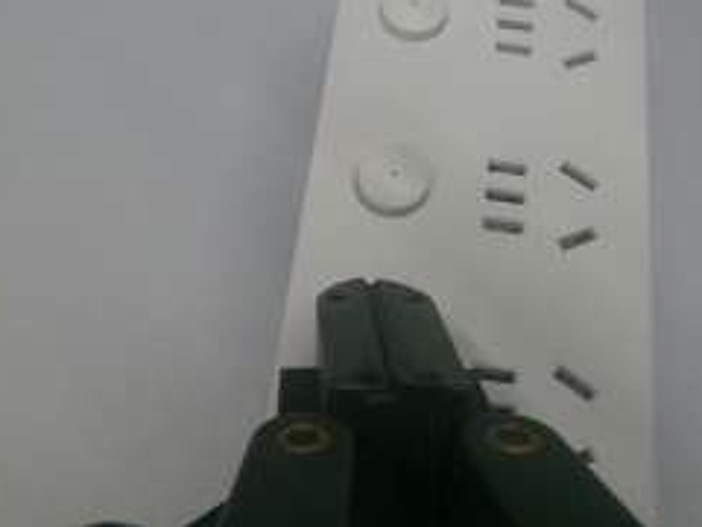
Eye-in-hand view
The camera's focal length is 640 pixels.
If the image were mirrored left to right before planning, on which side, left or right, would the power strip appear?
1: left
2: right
1: left
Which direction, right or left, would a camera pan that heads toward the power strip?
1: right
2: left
1: right
